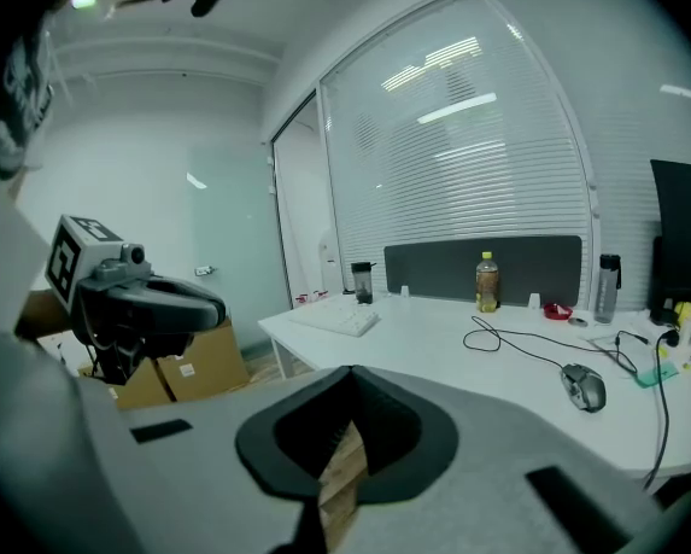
Prompt: In the actual world, the spot at pixel column 226, row 257 is how far from the spot at pixel column 236, row 361?
Options: 64.4 cm | 143.1 cm | 96.0 cm | 43.2 cm
Response: 96.0 cm

Prompt: Depth reading at the spot at pixel column 347, row 196?
Options: 223.5 cm | 104.3 cm | 478.7 cm
Response: 104.3 cm

Prompt: How far away does the spot at pixel column 288, row 338 sit from the point where this was shot?
Options: 26.2 cm | 56.9 cm | 267.5 cm | 123.4 cm
Response: 56.9 cm

Prompt: Does the gap between the lens and the spot at pixel column 505, row 181 exceed 30 cm?
Options: No | Yes
Response: Yes

Prompt: Distance, the spot at pixel column 503, row 203 to the spot at pixel column 234, row 384?
Options: 210.1 cm | 97.7 cm
Response: 210.1 cm

